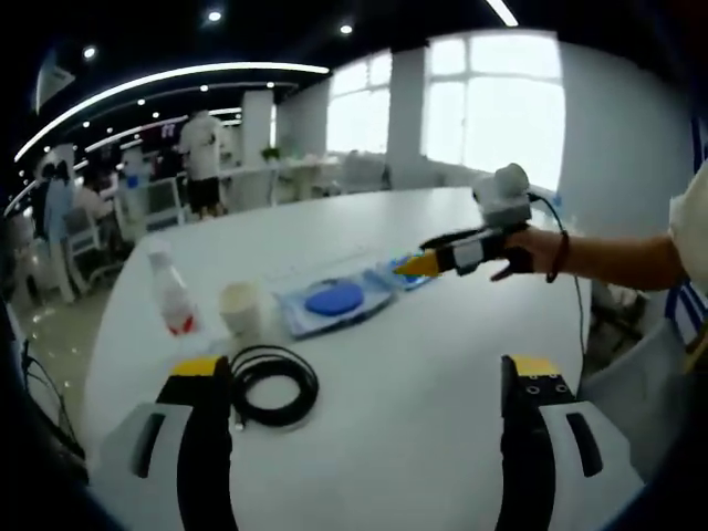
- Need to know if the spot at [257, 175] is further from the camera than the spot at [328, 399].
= Yes
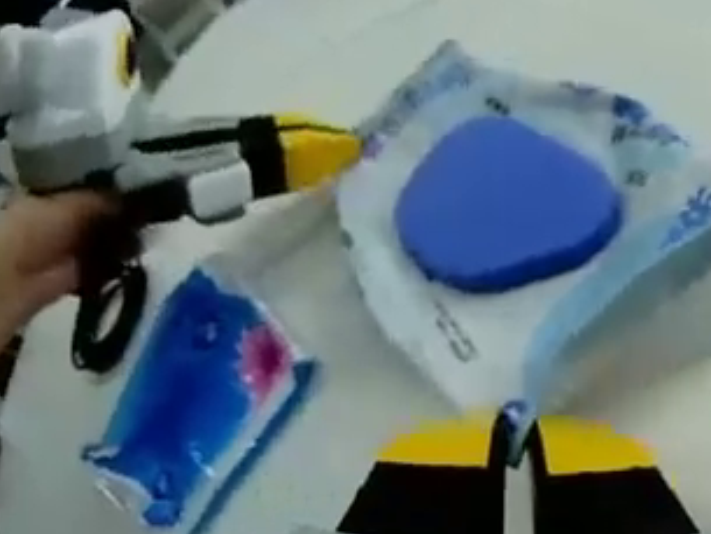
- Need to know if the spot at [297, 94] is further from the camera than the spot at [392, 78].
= Yes
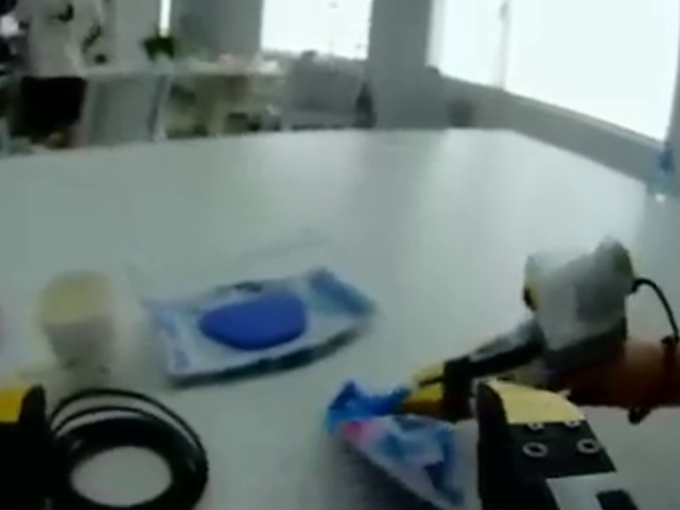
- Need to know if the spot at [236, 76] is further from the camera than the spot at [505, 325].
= Yes
